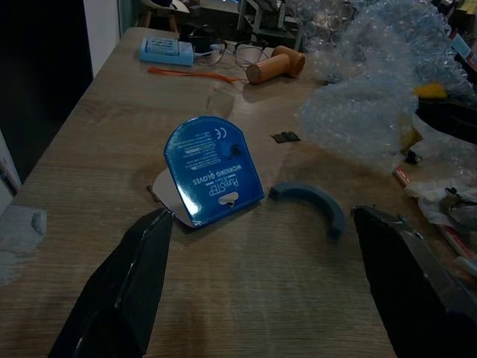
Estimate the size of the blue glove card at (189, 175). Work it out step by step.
True size ~ 8.5 cm
Edge pixels: (152, 192), (249, 150)
Size in pixels = sqrt((249 - 152)**2 + (192 - 150)**2) = 106 px
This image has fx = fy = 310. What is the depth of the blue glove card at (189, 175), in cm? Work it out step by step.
Depth = focal length * true size / size in pixels = 310 * 8.5 / 106 = 24.9 cm
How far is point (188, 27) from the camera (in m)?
0.524
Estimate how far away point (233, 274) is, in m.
0.197
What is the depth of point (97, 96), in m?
0.356
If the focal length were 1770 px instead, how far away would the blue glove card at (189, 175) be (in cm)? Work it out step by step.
Depth = focal length * true size / size in pixels = 1770 * 8.5 / 106 = 141.9 cm
